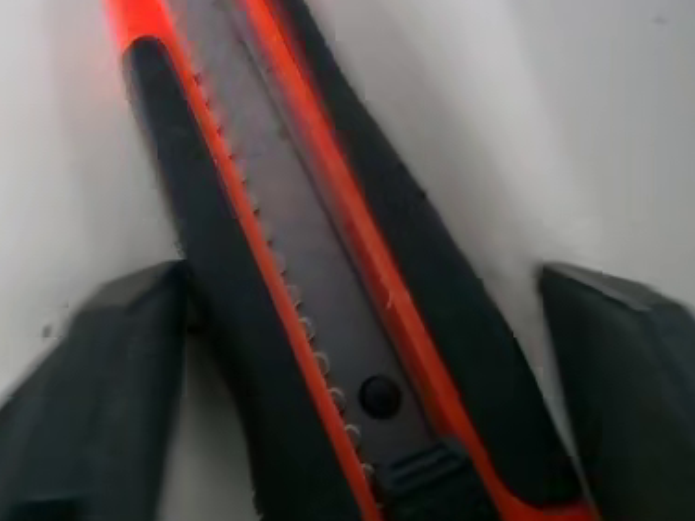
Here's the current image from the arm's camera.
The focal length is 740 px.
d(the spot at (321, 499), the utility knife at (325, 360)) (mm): 17
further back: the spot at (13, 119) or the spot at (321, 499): spot at (13, 119)
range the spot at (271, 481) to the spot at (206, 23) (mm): 66
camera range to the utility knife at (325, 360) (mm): 91
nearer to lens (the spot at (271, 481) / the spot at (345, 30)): spot at (271, 481)
